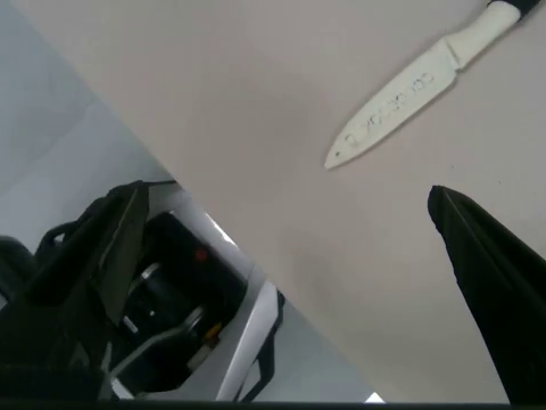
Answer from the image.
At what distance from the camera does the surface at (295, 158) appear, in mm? 277 millimetres
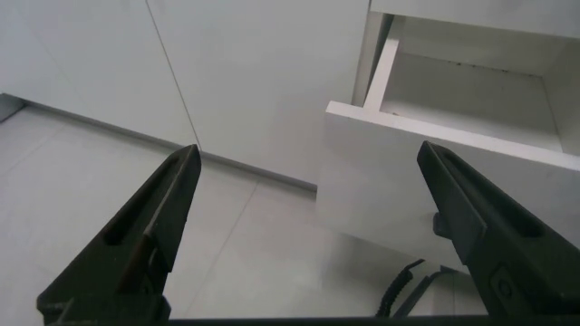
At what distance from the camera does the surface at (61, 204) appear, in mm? 824 millimetres
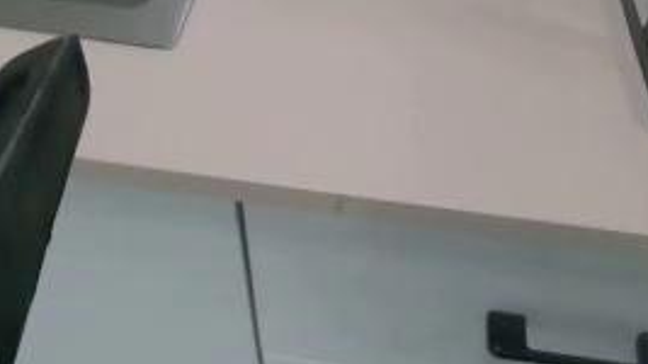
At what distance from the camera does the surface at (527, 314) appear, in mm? 422 millimetres
